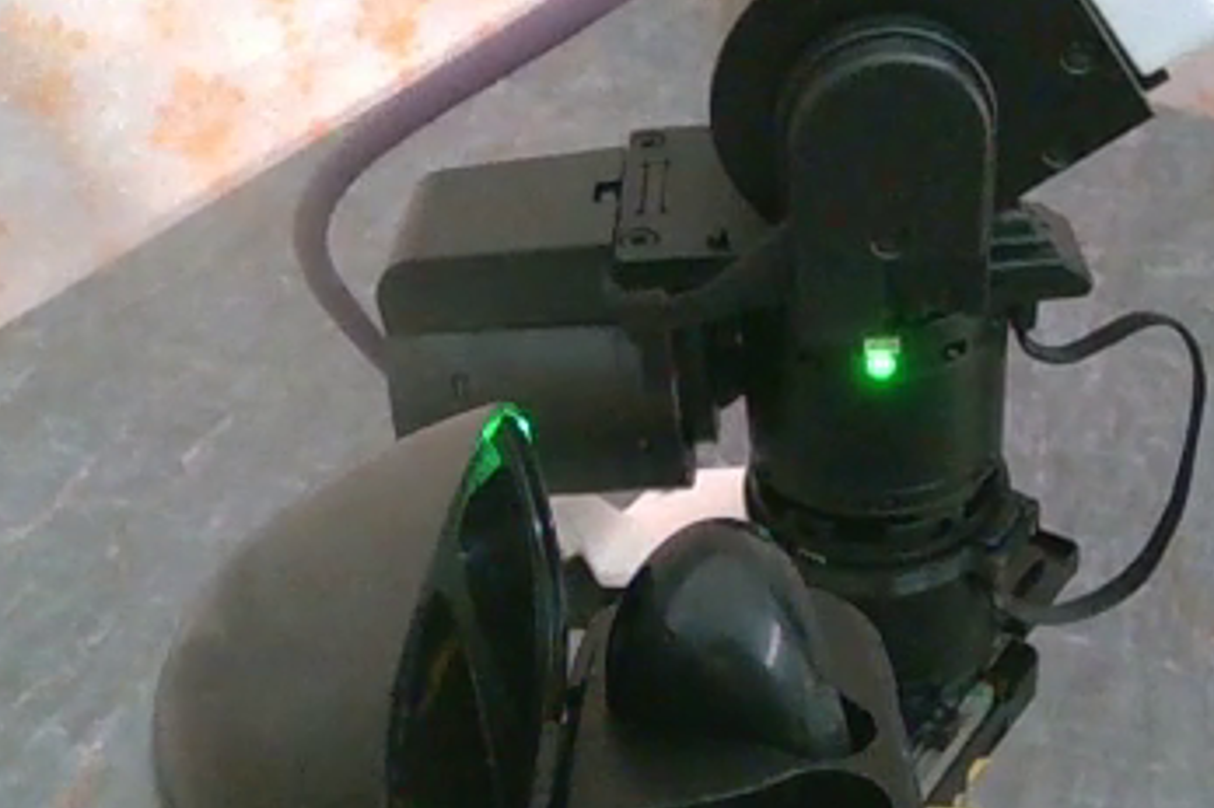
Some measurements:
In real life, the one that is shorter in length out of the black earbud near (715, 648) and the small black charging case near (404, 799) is the black earbud.
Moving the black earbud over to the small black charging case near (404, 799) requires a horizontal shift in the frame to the left.
